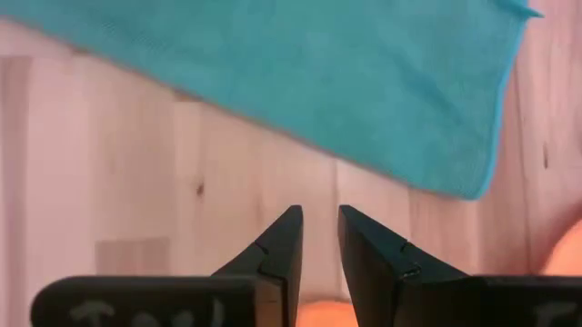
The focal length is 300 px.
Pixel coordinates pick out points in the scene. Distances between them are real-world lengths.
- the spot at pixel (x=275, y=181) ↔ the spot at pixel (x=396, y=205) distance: 3 in
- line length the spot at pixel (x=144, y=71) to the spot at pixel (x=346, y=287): 6 in
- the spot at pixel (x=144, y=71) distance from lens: 6 in
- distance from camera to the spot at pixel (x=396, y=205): 7 in
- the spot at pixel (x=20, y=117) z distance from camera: 6 in
